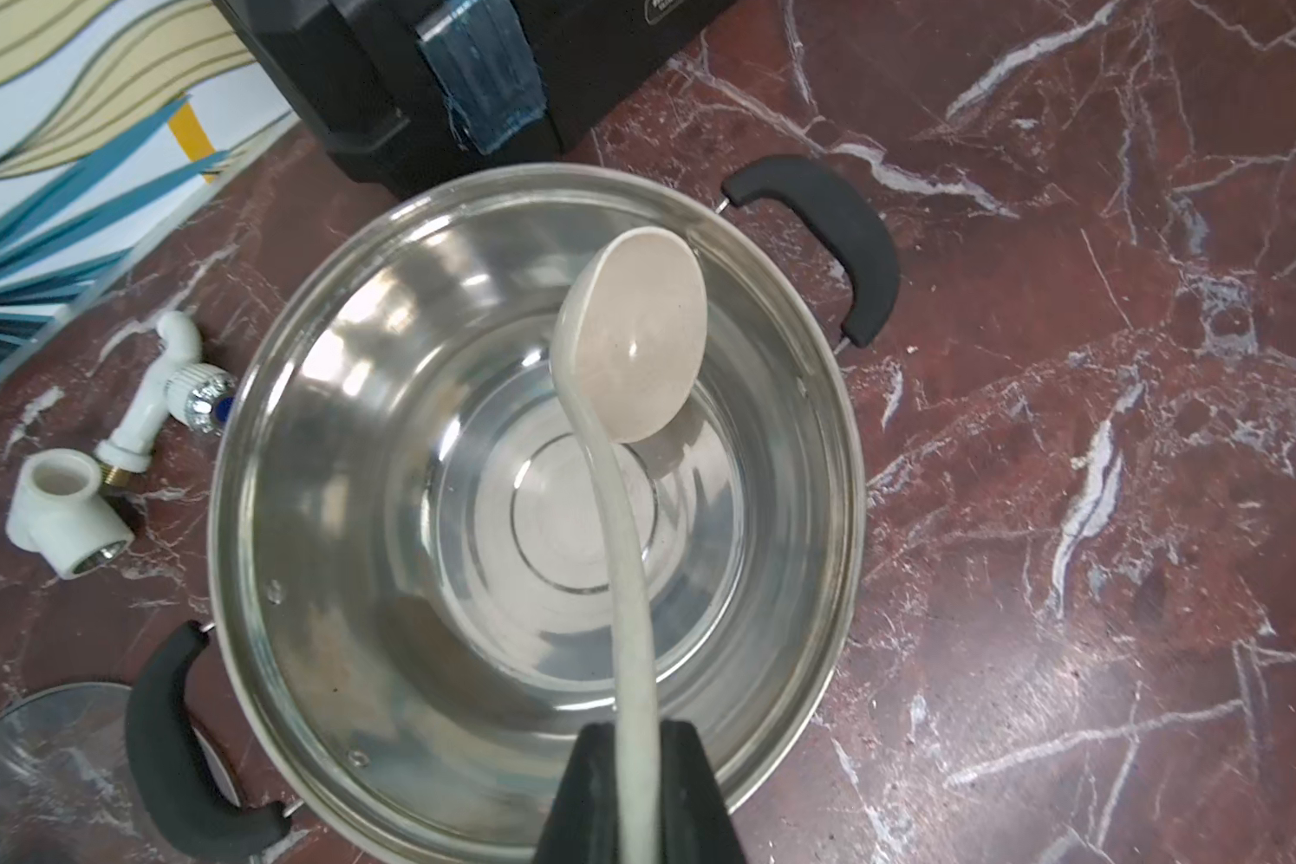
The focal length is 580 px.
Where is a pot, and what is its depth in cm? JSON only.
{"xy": [407, 574], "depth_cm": 30.5}
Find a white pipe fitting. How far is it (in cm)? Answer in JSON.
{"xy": [66, 522], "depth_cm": 33.4}
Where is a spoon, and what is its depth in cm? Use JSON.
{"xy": [627, 349], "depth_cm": 26.1}
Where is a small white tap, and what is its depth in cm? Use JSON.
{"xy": [187, 389], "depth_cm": 34.7}
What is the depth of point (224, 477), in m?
0.240
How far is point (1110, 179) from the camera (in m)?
0.342
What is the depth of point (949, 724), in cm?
29.5
